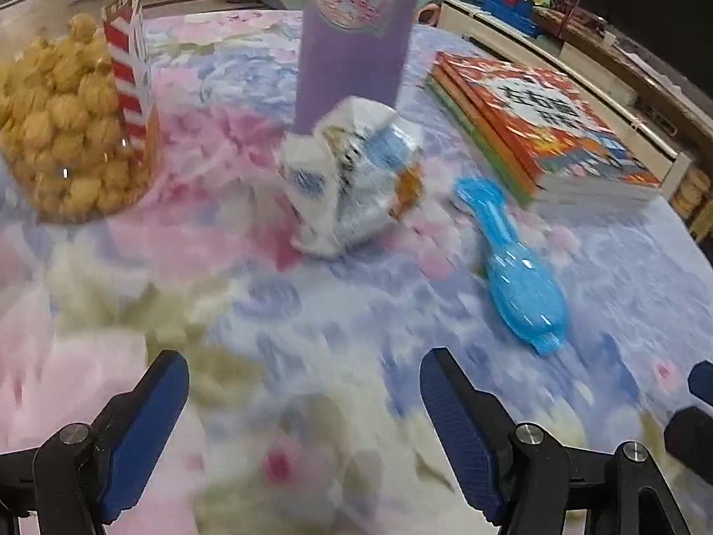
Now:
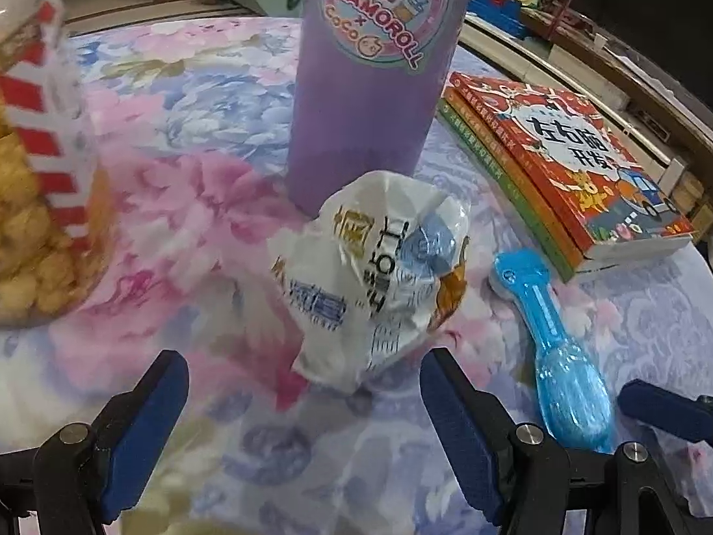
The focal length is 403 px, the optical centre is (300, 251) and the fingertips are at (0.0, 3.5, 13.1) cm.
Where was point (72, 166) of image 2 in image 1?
[140, 95]
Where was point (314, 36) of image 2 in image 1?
[310, 15]
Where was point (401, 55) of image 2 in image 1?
[368, 24]
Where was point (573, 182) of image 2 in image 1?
[532, 132]
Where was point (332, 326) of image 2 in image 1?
[316, 197]
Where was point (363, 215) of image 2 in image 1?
[339, 127]
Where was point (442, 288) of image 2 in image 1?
[399, 181]
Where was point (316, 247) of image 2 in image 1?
[305, 145]
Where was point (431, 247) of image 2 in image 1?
[388, 149]
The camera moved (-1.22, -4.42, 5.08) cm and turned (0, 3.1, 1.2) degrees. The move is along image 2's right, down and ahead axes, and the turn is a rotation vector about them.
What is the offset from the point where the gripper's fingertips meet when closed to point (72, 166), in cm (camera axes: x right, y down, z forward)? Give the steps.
In image 1: (140, 95)
Lens distortion: too large to triangulate
Depth by eye ~ 11.1 cm
Right of the camera ~ -7.2 cm
Down from the camera ~ -2.7 cm
Offset = (right, down, depth) - fingertips = (-7.2, -2.7, 11.1) - (0.0, 3.5, 13.1) = (-7.2, -6.2, -2.0) cm
Between the fingers? no
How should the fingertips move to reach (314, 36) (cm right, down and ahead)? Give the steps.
In image 1: (310, 15)
Lens distortion: noticeable, but triangulation still works here
With the camera's turn undone = (310, 15) rotated by (0, -3.1, -1.2) degrees = (283, 15)
Disparity in x = 283 - 314 = -31 px
Pixels from centre = 283 - 300 = -17 px
Depth = (focal length * move right - pixels from centre * move ahead) / disparity = (403 * (-1.22) - (-17) * 5.08) / (-31) = (-491.66 - (-86.36)) / (-31) = -405.3 / (-31) = 13.1 cm
Right of the camera ~ 0.5 cm
Down from the camera ~ -7.8 cm
Offset = (right, down, depth) - fingertips = (0.5, -7.8, 13.1) - (0.0, 3.5, 13.1) = (0.5, -11.3, 0.0) cm
Between the fingers? no
